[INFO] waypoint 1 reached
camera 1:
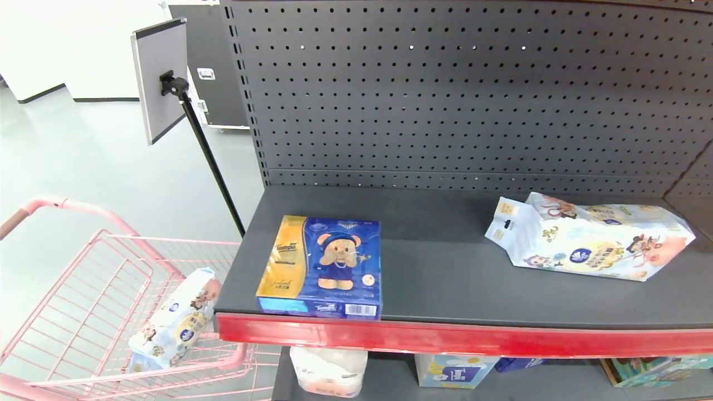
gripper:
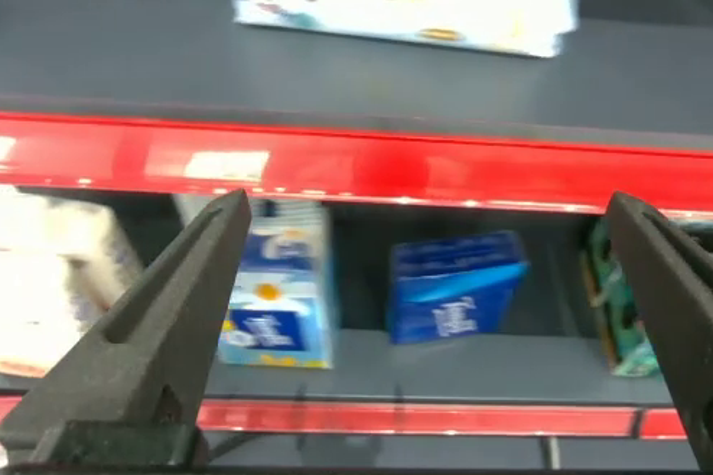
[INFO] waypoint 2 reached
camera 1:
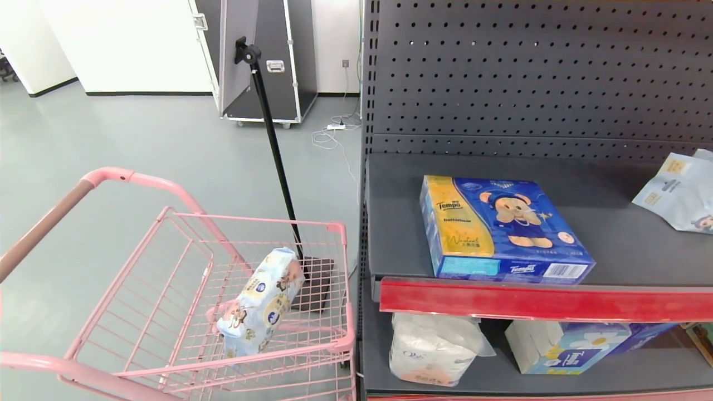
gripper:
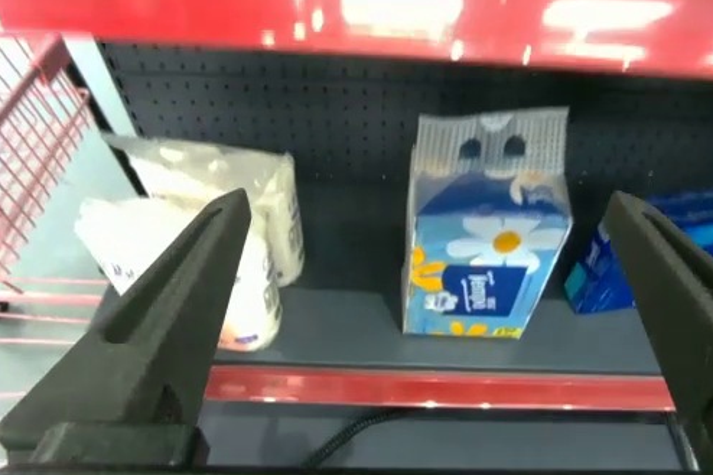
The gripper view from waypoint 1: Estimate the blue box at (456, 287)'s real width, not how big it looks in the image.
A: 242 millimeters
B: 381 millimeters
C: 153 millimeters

C

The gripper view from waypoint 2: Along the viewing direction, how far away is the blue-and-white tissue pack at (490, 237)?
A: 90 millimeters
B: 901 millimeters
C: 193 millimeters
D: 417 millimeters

D

